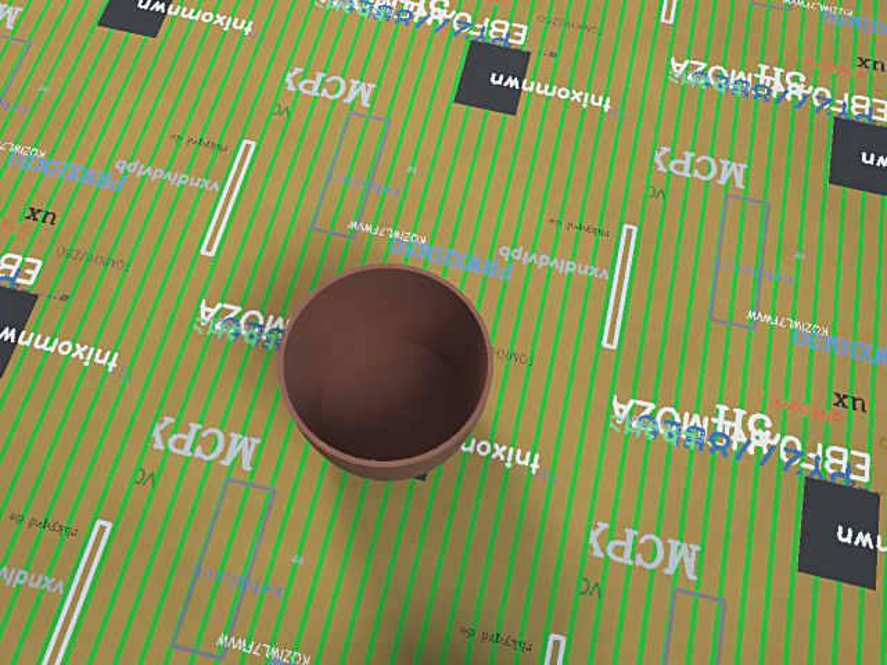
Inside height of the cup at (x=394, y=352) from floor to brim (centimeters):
6.0
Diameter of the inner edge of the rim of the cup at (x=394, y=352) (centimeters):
7.7
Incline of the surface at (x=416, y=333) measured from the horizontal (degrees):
76
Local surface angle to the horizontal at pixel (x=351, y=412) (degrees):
0
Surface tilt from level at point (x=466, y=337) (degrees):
85
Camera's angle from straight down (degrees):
21
